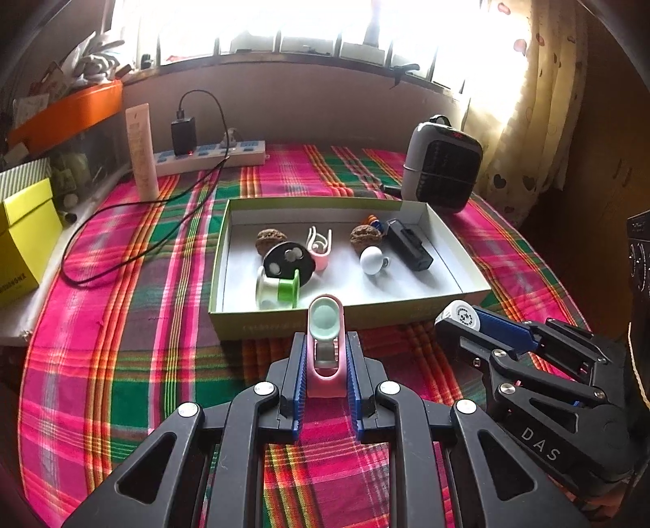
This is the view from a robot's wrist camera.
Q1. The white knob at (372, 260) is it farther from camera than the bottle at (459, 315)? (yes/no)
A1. Yes

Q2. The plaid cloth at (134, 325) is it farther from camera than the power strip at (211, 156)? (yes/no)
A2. No

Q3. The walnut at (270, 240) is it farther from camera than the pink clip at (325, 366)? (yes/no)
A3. Yes

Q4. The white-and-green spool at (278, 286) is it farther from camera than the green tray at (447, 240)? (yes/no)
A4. No

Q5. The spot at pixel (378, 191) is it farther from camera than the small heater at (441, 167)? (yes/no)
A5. Yes

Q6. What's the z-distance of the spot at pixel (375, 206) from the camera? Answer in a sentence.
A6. Along the camera's viewing axis, the spot at pixel (375, 206) is 28.4 centimeters out.

